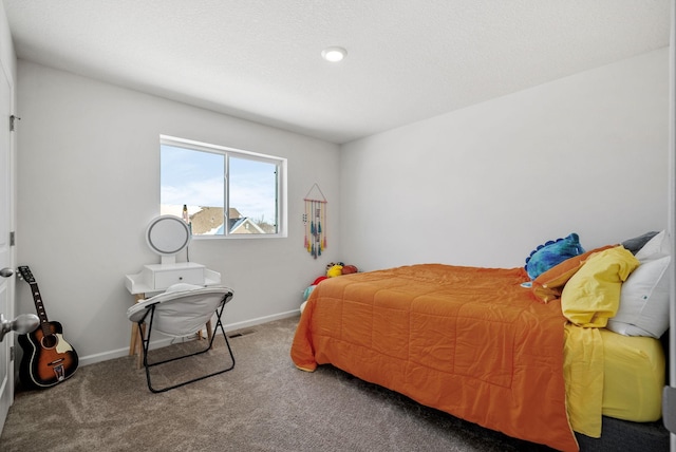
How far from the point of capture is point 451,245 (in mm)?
3703

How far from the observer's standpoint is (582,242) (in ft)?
9.16

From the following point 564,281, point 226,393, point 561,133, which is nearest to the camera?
point 564,281

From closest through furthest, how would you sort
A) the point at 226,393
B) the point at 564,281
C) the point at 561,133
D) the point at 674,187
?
the point at 674,187 < the point at 564,281 < the point at 226,393 < the point at 561,133

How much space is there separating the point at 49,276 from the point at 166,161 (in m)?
1.44

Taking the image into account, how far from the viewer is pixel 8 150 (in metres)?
2.06

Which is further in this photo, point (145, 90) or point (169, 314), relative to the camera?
point (145, 90)

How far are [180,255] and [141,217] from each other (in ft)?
1.70

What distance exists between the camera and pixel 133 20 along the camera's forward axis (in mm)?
2100

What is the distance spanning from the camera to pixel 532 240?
309 centimetres

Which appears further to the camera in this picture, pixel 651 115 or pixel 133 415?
pixel 651 115

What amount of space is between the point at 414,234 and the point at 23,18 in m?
3.80

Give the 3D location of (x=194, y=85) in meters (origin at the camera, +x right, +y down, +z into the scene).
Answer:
(-1.30, -1.28, 3.01)

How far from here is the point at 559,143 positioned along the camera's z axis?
116 inches

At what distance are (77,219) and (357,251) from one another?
3186 mm

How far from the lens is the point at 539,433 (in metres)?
1.52

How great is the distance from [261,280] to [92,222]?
71.8 inches

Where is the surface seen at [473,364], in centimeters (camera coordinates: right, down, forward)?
(72, 74, 176)

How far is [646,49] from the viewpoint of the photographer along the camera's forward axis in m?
2.47

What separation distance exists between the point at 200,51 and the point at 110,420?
2528mm

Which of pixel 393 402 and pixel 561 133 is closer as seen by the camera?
pixel 393 402

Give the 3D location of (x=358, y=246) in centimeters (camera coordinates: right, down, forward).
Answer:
(29, 29, 473)

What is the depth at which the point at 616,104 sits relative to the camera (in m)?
2.65
